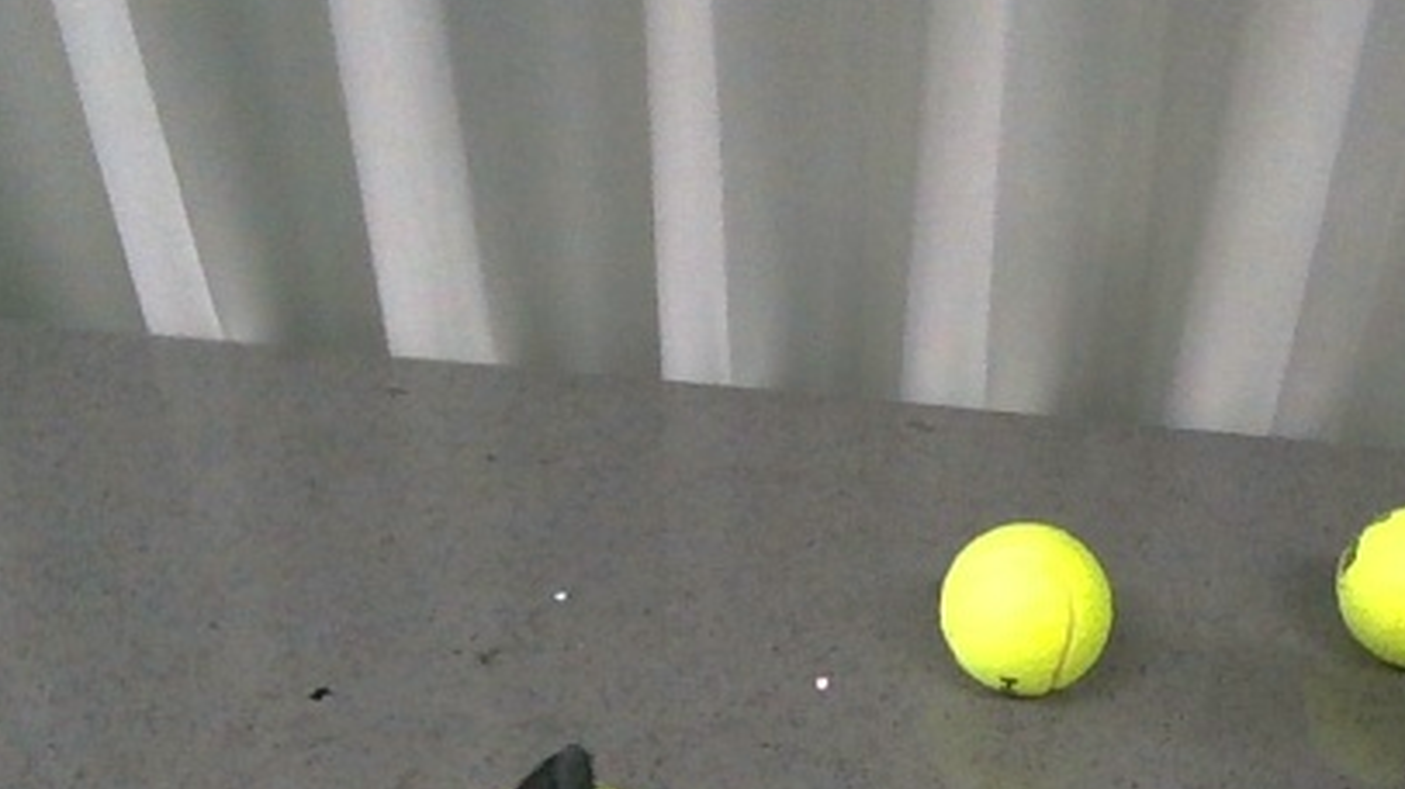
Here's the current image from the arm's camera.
Q: Could you estimate how far the tennis ball near (1026, 603) is from the camera? Measure in cm.
A: About 52cm
Q: Can I get the width of the tennis ball near (1026, 603)? Measure in cm.
A: About 6cm
